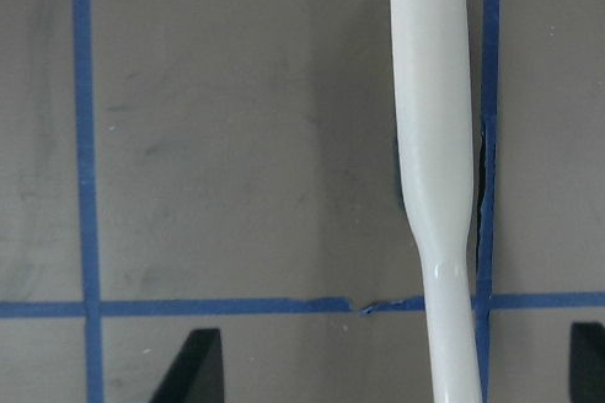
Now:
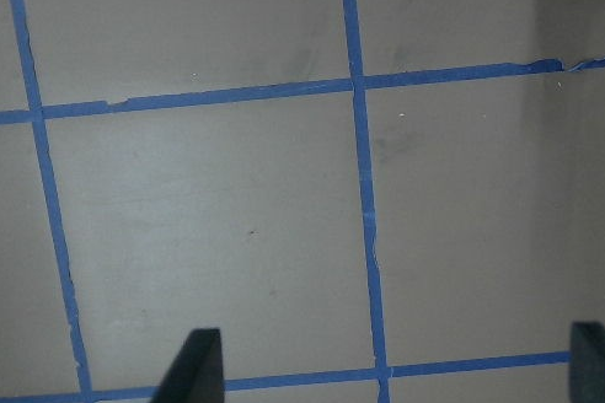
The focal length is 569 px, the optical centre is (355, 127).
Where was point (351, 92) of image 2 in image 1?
[83, 319]
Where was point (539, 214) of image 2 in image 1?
out of view
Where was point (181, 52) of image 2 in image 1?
out of view
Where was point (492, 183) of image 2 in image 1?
out of view
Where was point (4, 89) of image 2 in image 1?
out of view
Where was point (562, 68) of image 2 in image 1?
[349, 308]
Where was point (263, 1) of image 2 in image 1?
out of view
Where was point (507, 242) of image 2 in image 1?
out of view
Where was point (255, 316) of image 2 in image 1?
out of view
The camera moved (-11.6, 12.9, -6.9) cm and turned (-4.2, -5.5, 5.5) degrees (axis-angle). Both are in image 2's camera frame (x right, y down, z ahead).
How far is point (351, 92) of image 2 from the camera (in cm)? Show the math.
Match in image 1: (83, 319)
Lens distortion: small
With the camera's turn undone = (83, 319) rotated by (4.2, 5.5, -5.5) degrees = (169, 288)
Parallax in y = 288 − 92 = 196 px
Pixels from centre = 288 − 127 = 161 px
Depth = (focal length × move down − pixels from centre × move ahead) / parallax = (569 × 12.9 − 161 × (-6.9)) / 196 = (7340.1 − (-1110.9)) / 196 = 8451 / 196 = 43.1 cm
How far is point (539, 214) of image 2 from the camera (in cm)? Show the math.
Match in image 1: out of view, so can't triangulate
Depth ≈ 44.7 cm
